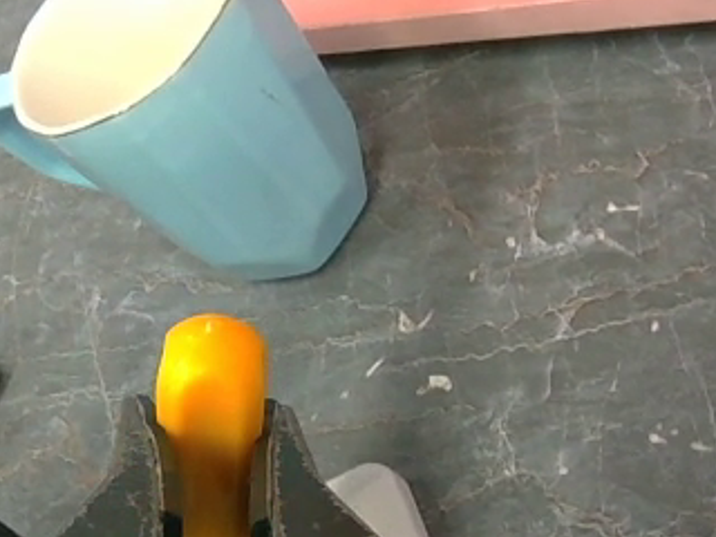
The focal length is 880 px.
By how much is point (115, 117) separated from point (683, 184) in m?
0.167

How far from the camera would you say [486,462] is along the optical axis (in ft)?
0.839

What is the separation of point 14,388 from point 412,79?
206mm

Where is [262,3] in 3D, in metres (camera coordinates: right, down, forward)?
(-0.026, -0.072, 0.241)

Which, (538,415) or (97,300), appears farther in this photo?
(97,300)

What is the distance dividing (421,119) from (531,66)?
42 millimetres

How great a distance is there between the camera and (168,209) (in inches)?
10.26

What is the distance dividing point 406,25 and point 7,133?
0.146m

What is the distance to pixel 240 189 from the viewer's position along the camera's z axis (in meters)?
0.260

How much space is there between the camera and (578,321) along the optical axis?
26.7cm

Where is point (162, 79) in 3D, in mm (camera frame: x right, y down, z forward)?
(-50, -49, 223)

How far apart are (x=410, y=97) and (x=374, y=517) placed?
161 mm

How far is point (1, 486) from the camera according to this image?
1.084 feet

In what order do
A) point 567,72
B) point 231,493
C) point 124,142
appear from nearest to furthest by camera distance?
point 231,493 < point 124,142 < point 567,72

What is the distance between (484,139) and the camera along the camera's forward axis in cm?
31.5

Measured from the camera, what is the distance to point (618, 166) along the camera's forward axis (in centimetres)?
28.7

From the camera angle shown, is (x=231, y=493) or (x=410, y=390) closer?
(x=231, y=493)

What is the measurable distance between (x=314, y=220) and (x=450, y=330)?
5.6cm

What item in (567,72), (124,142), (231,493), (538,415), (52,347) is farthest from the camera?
(52,347)

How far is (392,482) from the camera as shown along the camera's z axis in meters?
0.261

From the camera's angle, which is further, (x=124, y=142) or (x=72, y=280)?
(x=72, y=280)

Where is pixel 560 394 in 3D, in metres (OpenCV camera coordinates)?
(0.057, 0.036, 0.257)

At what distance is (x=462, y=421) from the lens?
265 millimetres
